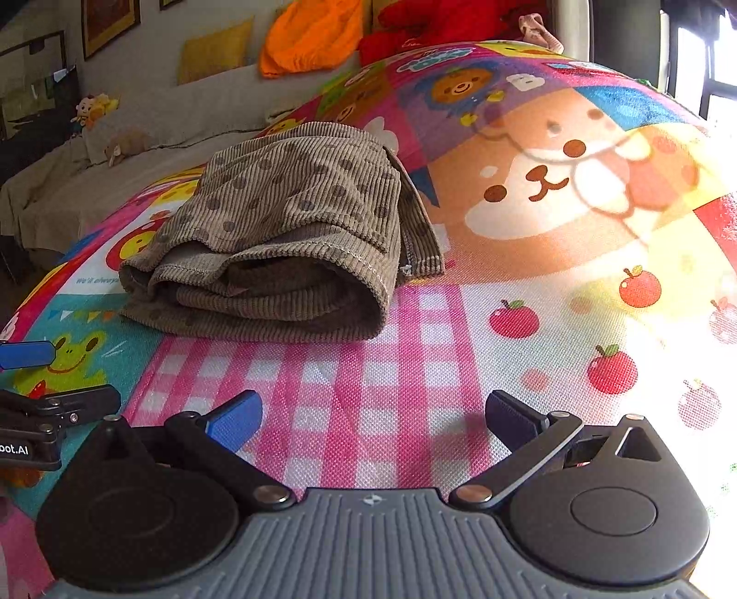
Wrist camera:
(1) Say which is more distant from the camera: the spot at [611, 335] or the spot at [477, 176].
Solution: The spot at [477, 176]
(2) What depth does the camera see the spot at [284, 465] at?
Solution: 5.2 inches
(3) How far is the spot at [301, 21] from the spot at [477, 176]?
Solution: 43.2 inches
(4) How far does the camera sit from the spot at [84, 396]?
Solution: 5.0 inches
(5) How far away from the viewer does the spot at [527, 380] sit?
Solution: 6.2 inches
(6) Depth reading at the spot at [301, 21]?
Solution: 34.0 inches
